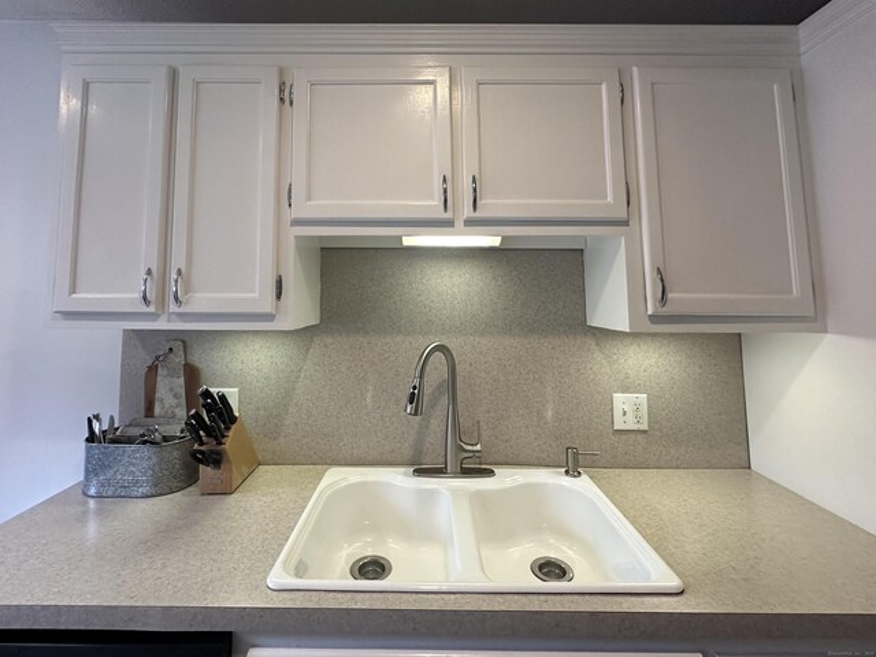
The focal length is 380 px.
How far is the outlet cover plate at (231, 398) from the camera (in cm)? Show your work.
Edges: (209, 387), (239, 414)
Real span ≈ 14.2 cm
Span in the image = √((239 − 209)² + (414 − 387)²) = 40 px
Distance = focal length × real span ÷ span in the image = 380 × 14.2 ÷ 40 = 134.9 cm
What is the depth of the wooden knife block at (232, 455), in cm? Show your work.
Edges: (234, 424), (234, 492)
Real span ≈ 20.3 cm
Span in the image = 492 − 424 = 68 px
Distance = focal length × real span ÷ span in the image = 380 × 20.3 ÷ 68 = 113.4 cm
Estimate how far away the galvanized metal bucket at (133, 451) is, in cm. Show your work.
Edges: (83, 464), (198, 464)
Real span ≈ 32.8 cm
Span in the image = 198 − 83 = 115 px
Distance = focal length × real span ÷ span in the image = 380 × 32.8 ÷ 115 = 108.4 cm
